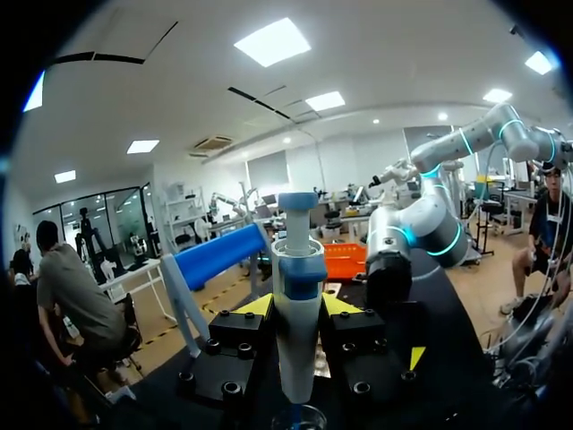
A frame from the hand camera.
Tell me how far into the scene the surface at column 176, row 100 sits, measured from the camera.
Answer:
5.6 feet.
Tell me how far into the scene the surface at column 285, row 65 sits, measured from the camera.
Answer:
5.4 feet.
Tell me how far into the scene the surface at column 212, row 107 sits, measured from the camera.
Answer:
7.5 feet.
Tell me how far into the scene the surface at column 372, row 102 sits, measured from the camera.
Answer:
9.6 feet.
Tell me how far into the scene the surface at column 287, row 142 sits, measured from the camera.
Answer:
16.2 feet.
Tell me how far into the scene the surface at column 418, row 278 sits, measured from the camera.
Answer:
1.7 feet.
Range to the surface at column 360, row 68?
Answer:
5.8 feet.
